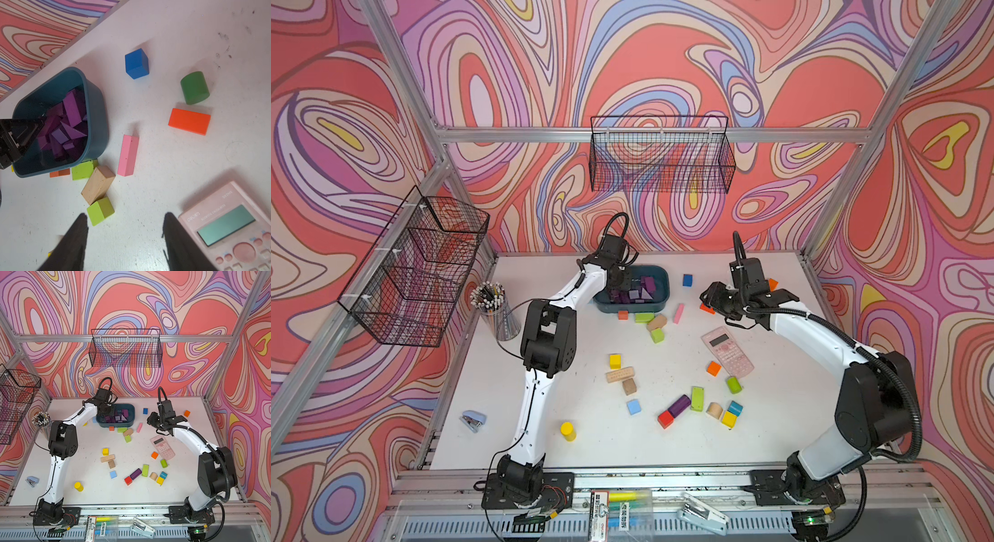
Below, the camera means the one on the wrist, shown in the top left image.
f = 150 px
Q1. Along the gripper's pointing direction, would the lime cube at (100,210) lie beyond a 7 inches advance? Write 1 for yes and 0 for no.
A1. 0

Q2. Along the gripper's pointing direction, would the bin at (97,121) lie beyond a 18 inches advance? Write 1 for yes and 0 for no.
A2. 0

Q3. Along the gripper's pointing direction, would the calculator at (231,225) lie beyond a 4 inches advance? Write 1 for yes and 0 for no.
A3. 0

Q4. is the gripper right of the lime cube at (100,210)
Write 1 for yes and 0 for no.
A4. 1

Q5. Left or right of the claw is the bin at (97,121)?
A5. left

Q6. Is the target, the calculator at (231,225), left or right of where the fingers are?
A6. right

